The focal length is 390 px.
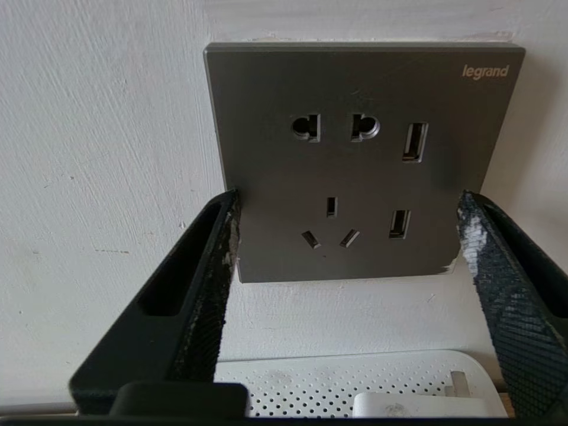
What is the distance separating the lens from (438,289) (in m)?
0.172

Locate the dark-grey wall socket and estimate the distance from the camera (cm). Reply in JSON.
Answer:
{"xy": [352, 160], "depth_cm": 12.0}

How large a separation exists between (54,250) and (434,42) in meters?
0.156

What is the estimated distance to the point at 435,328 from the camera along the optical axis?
19.4 cm

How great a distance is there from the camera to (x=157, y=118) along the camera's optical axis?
0.404 ft

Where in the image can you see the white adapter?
(417, 405)

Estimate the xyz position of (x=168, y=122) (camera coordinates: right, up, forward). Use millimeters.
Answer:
(-36, 28, 124)

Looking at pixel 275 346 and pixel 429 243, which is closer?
pixel 429 243

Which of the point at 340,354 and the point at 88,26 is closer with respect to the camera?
the point at 88,26

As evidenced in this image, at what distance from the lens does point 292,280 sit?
15.5cm

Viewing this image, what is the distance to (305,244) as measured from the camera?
143 mm

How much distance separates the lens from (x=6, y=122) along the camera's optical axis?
0.127 metres

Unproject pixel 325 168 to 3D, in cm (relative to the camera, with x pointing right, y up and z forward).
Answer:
(1.4, 1.4, 12.2)

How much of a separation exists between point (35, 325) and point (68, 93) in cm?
12.2

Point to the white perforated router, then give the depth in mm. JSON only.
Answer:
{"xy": [305, 378], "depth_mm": 204}

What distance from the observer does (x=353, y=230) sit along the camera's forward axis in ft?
0.456

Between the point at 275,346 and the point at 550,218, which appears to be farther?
the point at 275,346

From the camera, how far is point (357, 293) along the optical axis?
17.6 cm

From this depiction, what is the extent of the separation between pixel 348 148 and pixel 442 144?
3.0 centimetres

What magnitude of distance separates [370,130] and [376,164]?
1.1 cm
